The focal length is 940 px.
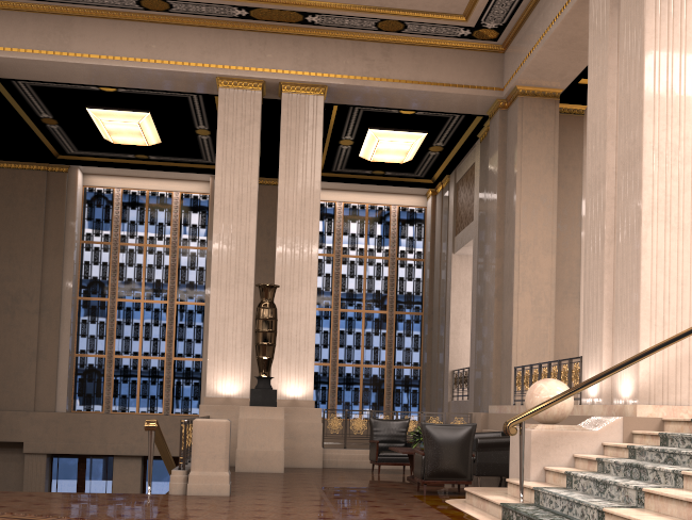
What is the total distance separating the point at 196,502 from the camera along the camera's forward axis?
9113mm

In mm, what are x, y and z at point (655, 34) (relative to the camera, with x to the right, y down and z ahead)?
(3206, -2323, 9826)

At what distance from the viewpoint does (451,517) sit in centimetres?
834

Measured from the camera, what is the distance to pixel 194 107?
59.5 ft

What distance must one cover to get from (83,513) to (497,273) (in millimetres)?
9469

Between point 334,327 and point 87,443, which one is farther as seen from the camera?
point 334,327

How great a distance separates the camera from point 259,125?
16.0m

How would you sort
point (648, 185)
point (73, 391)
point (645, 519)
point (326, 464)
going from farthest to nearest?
point (73, 391)
point (326, 464)
point (648, 185)
point (645, 519)

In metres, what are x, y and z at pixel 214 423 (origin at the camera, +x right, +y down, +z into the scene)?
(-1.40, 1.74, 9.96)

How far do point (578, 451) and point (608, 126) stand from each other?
386 cm

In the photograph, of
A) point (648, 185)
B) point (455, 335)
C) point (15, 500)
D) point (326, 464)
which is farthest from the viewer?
point (455, 335)

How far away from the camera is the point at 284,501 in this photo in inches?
371

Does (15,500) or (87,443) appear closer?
(15,500)

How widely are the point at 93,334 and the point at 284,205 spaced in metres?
8.68

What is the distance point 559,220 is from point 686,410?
728 cm

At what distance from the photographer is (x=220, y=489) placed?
9.84 metres

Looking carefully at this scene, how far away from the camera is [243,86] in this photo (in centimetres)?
1604

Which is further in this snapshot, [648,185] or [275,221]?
[275,221]

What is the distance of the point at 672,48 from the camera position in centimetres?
983

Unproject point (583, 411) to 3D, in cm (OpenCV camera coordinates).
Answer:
(279, 177, 1074)

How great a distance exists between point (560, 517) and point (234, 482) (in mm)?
5506

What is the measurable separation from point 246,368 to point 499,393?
14.0 feet

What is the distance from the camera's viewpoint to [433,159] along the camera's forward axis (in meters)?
20.9
